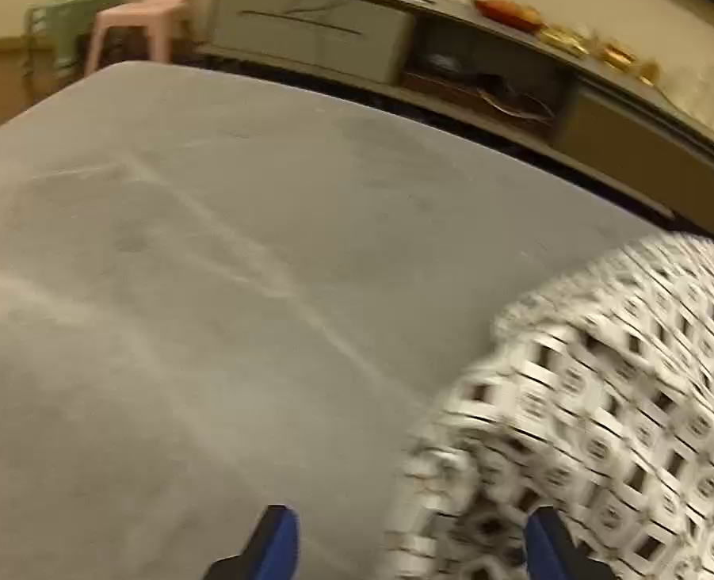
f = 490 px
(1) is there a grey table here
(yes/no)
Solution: yes
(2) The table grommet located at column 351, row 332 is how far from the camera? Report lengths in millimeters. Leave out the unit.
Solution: not in the image
